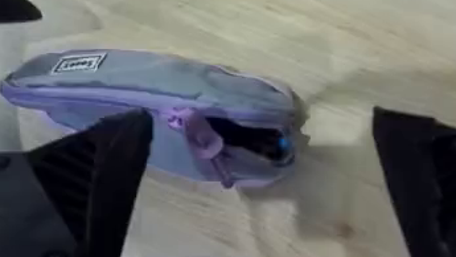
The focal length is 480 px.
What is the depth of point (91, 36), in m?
0.421
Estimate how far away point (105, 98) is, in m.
0.310
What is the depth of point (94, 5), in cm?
42.2
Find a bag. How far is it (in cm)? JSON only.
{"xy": [147, 98], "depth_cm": 30.0}
